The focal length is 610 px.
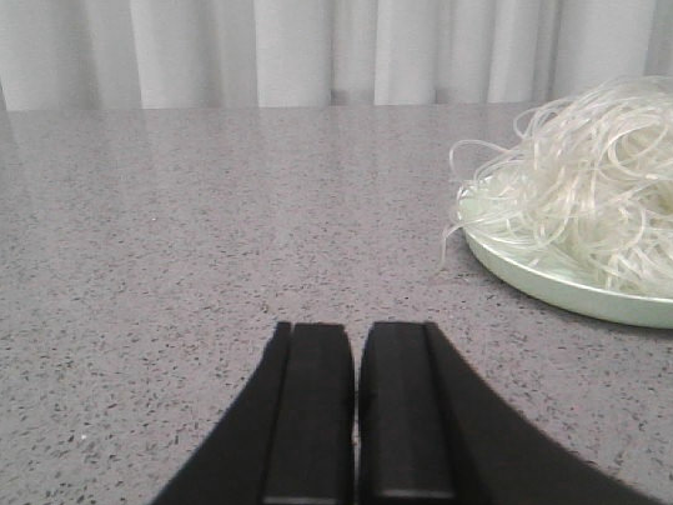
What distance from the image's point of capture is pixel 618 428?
0.219 metres

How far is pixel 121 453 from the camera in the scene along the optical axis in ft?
0.717

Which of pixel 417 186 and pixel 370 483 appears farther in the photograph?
pixel 417 186

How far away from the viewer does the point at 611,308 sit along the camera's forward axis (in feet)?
0.878

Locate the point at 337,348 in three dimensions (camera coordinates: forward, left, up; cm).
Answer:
(10.6, 0.0, -1.6)

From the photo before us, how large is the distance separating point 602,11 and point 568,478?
69.1 cm

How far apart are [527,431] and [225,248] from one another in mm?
298

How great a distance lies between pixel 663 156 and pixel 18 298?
0.323 metres

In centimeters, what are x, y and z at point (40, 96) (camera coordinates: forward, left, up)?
(69.7, 33.1, 17.5)

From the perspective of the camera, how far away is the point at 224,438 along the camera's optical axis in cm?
8.1

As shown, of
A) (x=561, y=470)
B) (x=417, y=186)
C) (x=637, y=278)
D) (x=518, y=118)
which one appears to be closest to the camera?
(x=561, y=470)

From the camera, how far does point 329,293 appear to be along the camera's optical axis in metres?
0.310

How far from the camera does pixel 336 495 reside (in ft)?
0.241

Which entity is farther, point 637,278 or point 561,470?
point 637,278

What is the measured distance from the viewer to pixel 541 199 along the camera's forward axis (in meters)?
0.309

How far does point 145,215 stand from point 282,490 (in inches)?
14.26

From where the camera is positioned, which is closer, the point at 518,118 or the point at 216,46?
the point at 518,118

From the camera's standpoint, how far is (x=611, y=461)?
20.5 centimetres

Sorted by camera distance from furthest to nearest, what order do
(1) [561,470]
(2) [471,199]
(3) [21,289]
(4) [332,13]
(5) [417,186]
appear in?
(4) [332,13] → (5) [417,186] → (2) [471,199] → (3) [21,289] → (1) [561,470]

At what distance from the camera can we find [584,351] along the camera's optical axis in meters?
0.260

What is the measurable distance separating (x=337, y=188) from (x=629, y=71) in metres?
0.418

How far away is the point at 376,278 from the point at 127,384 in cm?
13.2

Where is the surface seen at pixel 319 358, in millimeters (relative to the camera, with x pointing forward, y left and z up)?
(103, 3, -17)
